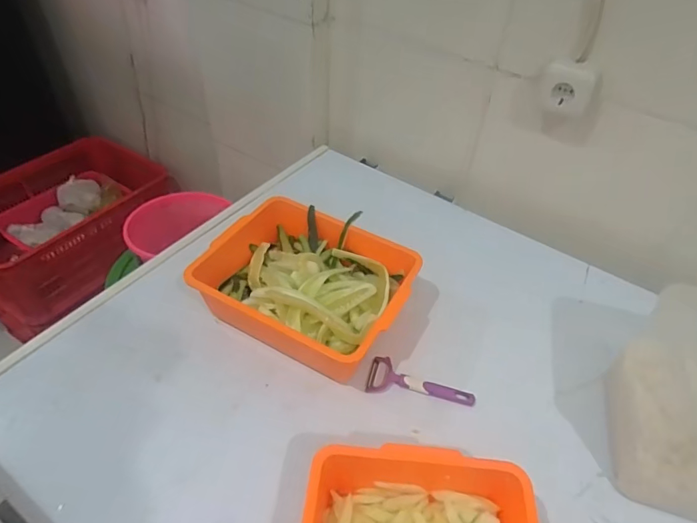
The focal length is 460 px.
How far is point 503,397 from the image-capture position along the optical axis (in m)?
0.67

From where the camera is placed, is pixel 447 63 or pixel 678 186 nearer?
pixel 678 186

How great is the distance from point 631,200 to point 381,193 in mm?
497

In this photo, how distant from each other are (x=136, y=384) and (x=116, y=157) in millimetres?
1441

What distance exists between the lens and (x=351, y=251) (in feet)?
2.56

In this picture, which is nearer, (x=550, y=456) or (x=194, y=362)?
(x=550, y=456)

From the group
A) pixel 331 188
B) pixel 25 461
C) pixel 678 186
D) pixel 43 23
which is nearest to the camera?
pixel 25 461

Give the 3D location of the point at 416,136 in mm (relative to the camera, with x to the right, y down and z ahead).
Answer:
(159, -291, 1067)

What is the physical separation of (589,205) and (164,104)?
1383 millimetres

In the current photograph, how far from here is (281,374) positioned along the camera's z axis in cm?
68.2

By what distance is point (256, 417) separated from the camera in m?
0.64

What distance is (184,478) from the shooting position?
59.1cm

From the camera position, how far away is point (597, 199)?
2.913 ft

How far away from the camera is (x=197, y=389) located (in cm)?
67.4

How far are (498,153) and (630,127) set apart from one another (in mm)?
242

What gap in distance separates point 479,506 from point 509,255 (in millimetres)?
529

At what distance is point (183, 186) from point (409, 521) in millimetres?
1575

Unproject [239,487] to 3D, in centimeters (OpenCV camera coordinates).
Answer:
(-13.5, 28.2, 58.0)

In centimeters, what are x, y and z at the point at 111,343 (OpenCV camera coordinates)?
(-35.6, 12.3, 70.8)

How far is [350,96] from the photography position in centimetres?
111.7

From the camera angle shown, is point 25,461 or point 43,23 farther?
point 43,23

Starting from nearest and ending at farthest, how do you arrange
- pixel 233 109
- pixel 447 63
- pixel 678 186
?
pixel 678 186
pixel 447 63
pixel 233 109

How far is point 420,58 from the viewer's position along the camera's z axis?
0.96 metres
